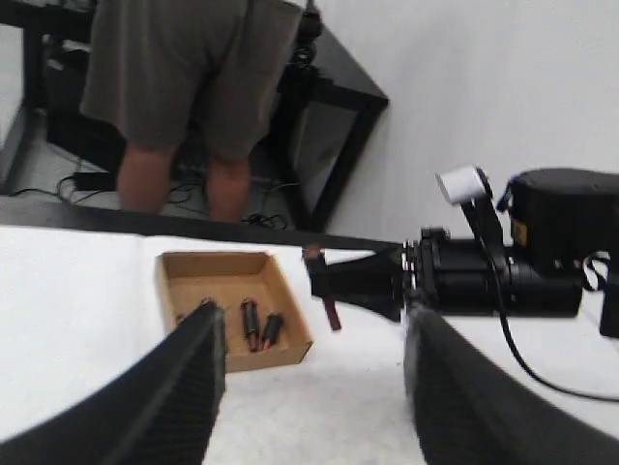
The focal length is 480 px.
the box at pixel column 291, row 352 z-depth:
20.1 in
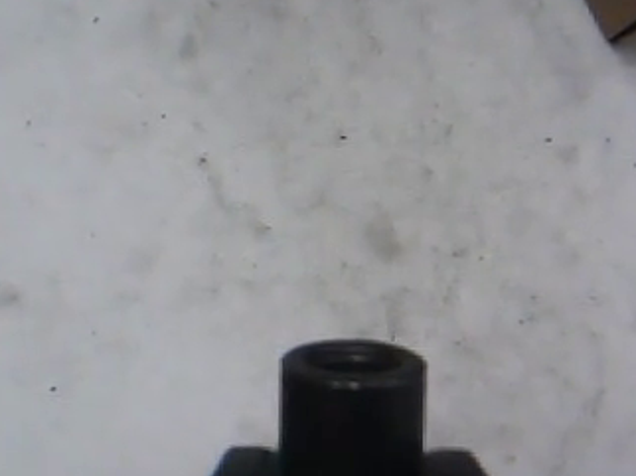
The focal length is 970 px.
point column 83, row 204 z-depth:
13.4 in
